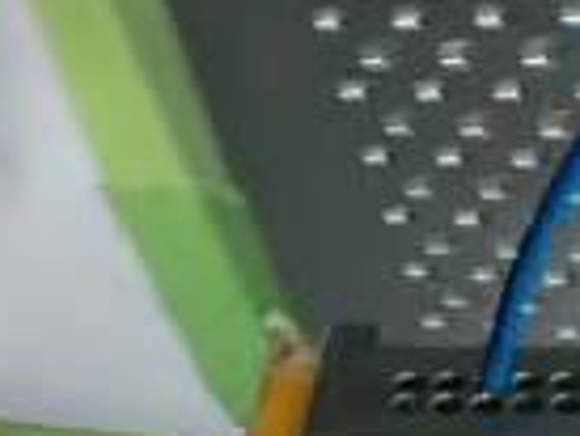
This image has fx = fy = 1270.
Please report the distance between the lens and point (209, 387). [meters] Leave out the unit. 0.433
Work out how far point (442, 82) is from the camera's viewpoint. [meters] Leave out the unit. 0.300
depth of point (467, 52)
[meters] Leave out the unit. 0.289
